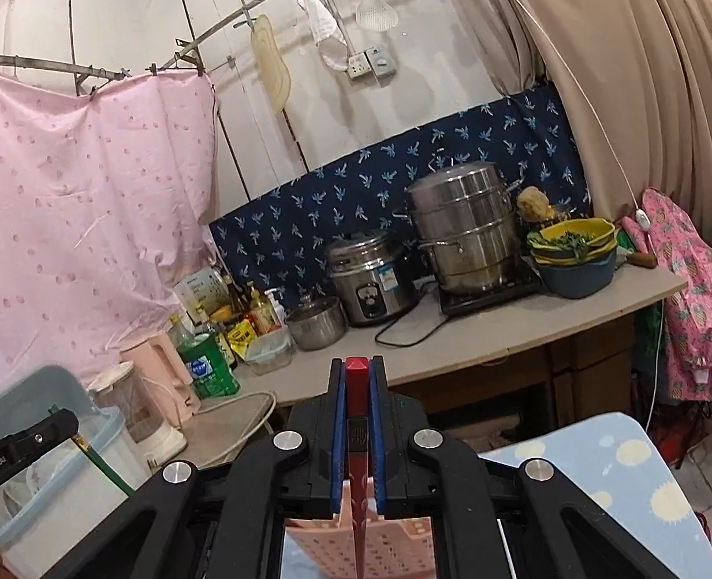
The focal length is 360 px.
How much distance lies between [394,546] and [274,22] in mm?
1671

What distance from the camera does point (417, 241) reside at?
1.265 m

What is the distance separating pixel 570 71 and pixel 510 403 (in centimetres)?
113.5

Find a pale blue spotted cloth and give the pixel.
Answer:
[639,478]

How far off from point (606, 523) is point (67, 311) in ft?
3.357

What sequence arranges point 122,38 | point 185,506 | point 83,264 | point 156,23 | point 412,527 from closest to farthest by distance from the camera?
point 185,506, point 412,527, point 83,264, point 122,38, point 156,23

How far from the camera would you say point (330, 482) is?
0.227 feet

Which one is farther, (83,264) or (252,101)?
(252,101)

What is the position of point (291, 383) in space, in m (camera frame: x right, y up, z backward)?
(-0.170, -0.250, -0.922)

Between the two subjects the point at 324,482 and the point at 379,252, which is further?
the point at 379,252

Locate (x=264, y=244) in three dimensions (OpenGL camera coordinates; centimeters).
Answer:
(-36.2, 17.6, -138.3)

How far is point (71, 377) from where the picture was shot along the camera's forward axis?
530 mm

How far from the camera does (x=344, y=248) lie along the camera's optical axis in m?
1.051

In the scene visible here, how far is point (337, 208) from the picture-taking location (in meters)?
1.266

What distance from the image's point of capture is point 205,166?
1.310 m

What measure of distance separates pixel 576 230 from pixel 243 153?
126.0 cm

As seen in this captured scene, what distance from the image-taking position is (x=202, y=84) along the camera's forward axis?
1.213 meters

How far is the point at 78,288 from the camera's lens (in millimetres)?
743

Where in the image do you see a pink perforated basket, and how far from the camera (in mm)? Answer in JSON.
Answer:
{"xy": [386, 546], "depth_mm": 302}

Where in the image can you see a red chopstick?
(357, 523)
